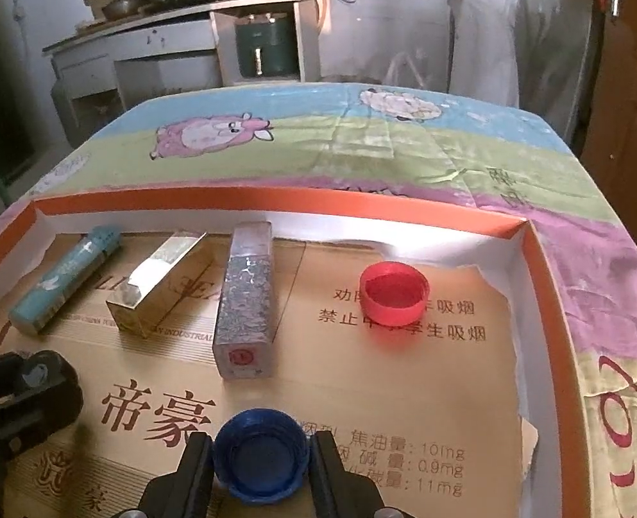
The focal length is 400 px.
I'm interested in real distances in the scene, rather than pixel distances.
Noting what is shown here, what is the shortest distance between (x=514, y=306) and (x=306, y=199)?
0.362 ft

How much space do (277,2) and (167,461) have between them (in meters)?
1.541

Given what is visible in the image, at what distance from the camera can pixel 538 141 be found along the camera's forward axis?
35.7cm

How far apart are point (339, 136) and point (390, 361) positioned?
0.227 meters

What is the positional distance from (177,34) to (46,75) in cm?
132.0

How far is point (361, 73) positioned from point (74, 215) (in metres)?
1.863

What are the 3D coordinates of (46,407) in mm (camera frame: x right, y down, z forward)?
(-99, 51, 113)

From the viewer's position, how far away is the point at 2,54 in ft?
5.644

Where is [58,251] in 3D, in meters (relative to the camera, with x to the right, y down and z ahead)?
(-0.169, -0.012, 0.222)

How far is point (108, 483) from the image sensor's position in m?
0.109

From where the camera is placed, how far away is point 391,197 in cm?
18.7

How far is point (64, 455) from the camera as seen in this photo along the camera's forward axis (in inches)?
4.54

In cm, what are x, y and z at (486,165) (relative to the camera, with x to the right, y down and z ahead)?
(13.7, -8.1, 29.8)

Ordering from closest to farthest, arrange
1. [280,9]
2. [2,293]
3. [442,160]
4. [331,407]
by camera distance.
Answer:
[331,407] < [2,293] < [442,160] < [280,9]

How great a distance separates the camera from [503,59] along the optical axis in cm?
103.6

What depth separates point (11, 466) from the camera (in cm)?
10.9

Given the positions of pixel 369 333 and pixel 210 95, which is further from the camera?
pixel 210 95

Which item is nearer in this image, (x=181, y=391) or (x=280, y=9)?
(x=181, y=391)

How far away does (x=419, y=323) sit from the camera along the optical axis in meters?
0.164

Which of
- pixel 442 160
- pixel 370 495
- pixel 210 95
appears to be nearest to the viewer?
pixel 370 495

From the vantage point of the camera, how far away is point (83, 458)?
4.53 inches

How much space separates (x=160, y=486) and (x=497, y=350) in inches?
5.38
